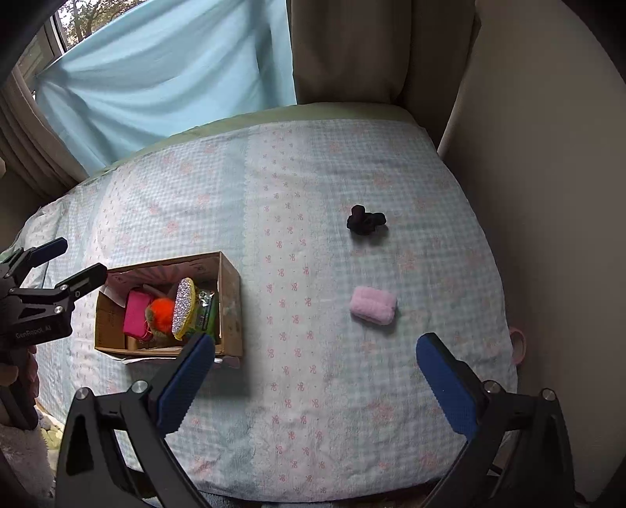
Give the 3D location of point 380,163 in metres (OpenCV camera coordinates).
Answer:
(0.168, -0.254, 0.540)

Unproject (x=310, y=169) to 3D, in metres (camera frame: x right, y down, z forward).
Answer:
(-0.005, -0.232, 0.544)

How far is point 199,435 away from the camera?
1.084ft

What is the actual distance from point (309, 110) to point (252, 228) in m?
0.47

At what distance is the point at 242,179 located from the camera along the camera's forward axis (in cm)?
55.2

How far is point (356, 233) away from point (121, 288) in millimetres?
538

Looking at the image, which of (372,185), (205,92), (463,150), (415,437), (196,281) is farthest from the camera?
(205,92)

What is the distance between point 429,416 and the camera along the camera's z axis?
12.65 inches

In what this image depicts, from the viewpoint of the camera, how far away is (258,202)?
1.708 feet

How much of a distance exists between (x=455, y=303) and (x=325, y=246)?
0.916ft

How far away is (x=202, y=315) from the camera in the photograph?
387 mm

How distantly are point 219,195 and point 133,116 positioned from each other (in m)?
0.80

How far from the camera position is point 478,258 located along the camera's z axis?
425 mm

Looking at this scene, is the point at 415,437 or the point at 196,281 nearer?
the point at 415,437

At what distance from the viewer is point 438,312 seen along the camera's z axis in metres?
0.40

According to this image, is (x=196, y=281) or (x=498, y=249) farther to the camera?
(x=498, y=249)

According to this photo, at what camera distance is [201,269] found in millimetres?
405

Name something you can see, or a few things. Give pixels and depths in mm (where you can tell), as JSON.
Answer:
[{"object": "black scrunchie", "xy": [366, 220], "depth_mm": 442}, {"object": "pink pouch", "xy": [135, 313], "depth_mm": 386}, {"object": "bed", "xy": [313, 164], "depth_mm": 550}, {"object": "green packet", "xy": [205, 317], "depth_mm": 388}, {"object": "beige wall", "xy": [548, 195]}, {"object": "orange fluffy toy", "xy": [162, 309], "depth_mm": 379}]
